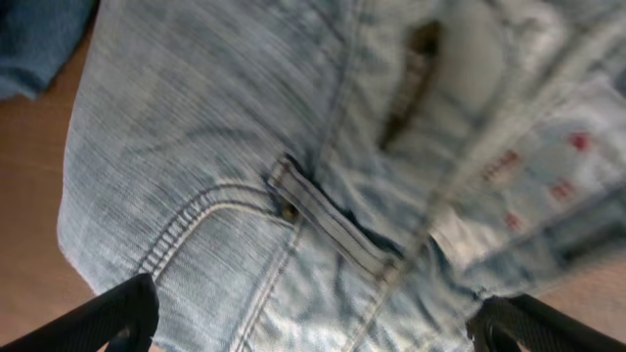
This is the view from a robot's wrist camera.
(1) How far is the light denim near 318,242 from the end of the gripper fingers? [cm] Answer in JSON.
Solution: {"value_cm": 1.6}
